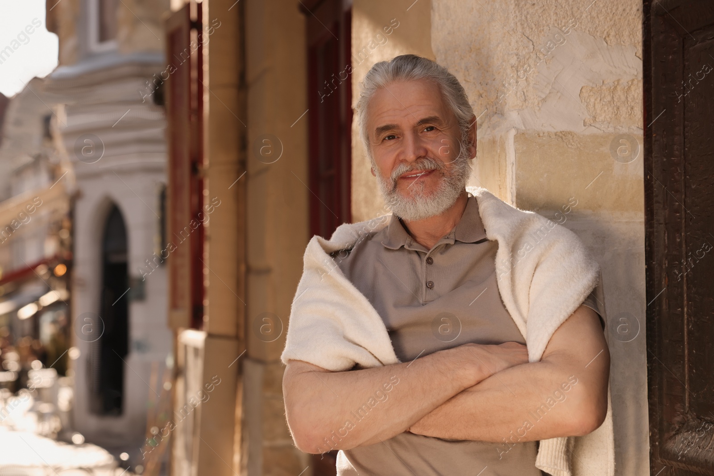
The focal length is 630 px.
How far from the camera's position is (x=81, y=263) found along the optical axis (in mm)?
10648

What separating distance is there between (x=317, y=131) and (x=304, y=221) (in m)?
0.64

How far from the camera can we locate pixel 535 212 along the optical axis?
6.00 ft

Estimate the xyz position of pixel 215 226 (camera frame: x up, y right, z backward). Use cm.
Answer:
(9, -109, -490)

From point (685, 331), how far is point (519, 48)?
0.93 metres

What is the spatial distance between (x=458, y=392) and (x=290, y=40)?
136 inches

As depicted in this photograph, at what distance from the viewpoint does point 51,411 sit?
408 inches

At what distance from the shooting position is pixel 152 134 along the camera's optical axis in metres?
9.62

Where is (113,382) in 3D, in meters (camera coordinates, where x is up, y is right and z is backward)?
(-2.40, -4.04, -10.53)

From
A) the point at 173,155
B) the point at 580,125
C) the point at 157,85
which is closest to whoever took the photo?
the point at 580,125

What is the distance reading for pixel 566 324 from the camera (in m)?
1.47

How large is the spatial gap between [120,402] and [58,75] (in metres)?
5.57

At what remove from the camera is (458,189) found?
177 centimetres

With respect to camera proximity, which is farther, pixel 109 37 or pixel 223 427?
pixel 109 37

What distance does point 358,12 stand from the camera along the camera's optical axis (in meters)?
2.93

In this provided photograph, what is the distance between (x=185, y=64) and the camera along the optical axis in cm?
522

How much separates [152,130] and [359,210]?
7.67m

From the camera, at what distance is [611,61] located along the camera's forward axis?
76.5 inches

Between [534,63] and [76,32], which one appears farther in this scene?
[76,32]

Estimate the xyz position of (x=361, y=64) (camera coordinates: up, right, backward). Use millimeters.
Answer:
(761, 19, -2773)

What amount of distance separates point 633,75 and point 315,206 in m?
2.77

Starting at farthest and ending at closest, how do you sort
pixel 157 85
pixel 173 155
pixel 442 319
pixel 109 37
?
pixel 109 37 > pixel 157 85 > pixel 173 155 > pixel 442 319

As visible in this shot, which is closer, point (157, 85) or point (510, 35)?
point (510, 35)
